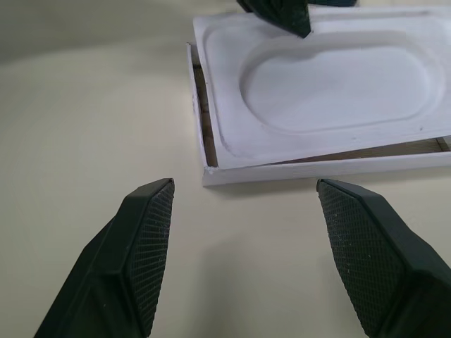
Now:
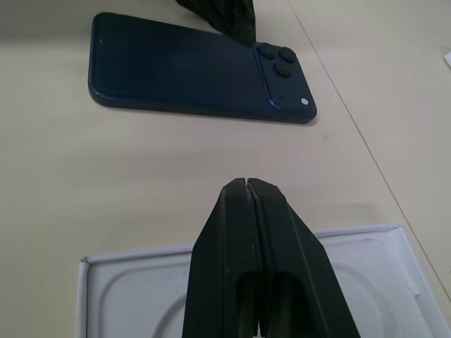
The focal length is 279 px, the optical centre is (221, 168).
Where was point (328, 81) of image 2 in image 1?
out of view
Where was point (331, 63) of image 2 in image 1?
out of view
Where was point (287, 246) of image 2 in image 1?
on the gripper
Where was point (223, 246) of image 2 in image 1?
on the gripper
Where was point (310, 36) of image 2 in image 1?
out of view
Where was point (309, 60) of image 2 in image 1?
out of view
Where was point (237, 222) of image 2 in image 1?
on the gripper
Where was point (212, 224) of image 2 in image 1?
on the gripper
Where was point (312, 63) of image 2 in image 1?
out of view
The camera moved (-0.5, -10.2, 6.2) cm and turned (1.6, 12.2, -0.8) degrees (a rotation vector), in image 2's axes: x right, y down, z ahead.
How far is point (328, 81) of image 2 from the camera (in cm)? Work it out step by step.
Same point in image 1: out of view, so can't triangulate
Depth by eye: about 25.4 cm
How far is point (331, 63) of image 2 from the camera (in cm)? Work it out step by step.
Same point in image 1: out of view, so can't triangulate
Depth by eye: about 26.7 cm
